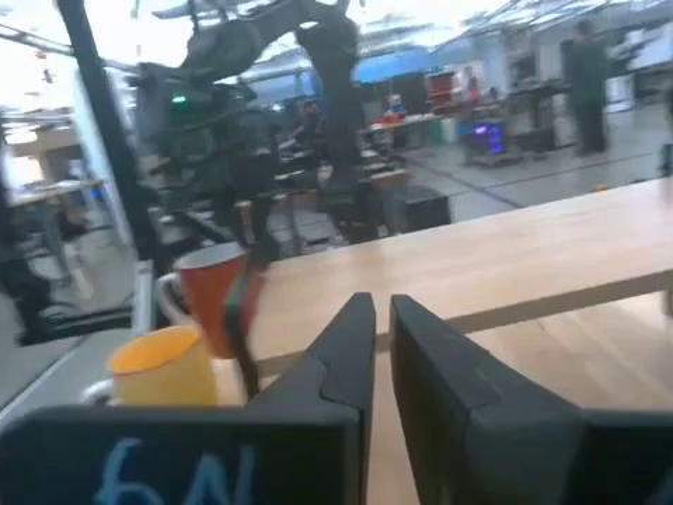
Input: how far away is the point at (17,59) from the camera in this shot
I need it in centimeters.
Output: It's about 374.0 cm away.
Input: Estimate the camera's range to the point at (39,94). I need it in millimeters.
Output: I'd estimate 3840 mm.
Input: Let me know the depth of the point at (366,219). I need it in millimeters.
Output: It's roughly 763 mm from the lens.
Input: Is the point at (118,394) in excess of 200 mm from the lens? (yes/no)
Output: Yes
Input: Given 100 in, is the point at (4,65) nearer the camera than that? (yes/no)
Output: No
